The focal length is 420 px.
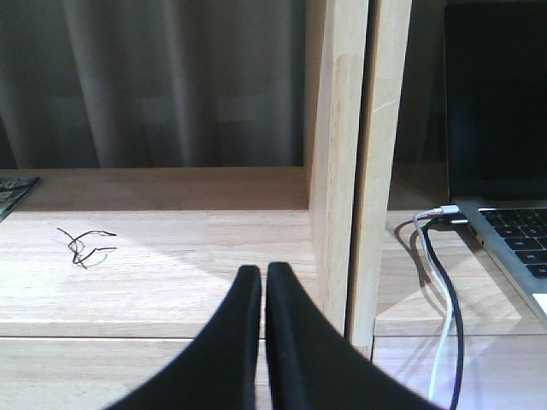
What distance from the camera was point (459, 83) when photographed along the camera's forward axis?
0.471 meters

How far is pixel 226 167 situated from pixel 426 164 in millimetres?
280

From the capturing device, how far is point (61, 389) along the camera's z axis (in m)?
0.371

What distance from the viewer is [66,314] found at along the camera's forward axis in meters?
0.344

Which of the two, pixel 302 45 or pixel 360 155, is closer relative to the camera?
pixel 360 155

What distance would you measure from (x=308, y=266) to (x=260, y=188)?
0.564 feet

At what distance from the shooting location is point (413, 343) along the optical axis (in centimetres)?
34.2

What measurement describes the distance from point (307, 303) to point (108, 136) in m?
0.609

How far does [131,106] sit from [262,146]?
8.08 inches

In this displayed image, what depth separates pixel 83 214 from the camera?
1.596ft

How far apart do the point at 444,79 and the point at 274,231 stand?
25.6cm

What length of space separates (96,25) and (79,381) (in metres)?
0.444

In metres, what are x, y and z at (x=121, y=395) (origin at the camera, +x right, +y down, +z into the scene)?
(-0.123, 0.181, 0.372)

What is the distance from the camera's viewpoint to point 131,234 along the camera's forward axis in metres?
0.446

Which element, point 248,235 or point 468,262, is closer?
point 468,262

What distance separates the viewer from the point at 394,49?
24.3 cm

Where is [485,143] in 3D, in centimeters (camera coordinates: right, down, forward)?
(24.5, -4.8, 47.1)

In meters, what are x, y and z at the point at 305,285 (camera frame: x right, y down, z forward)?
(0.036, 0.085, 0.362)

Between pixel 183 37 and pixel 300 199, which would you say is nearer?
pixel 300 199

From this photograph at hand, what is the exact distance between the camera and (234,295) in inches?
3.81

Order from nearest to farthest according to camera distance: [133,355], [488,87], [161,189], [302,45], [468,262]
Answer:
1. [133,355]
2. [468,262]
3. [488,87]
4. [161,189]
5. [302,45]

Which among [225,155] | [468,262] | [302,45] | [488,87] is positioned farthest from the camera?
[225,155]

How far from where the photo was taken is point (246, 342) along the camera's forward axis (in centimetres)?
7.8
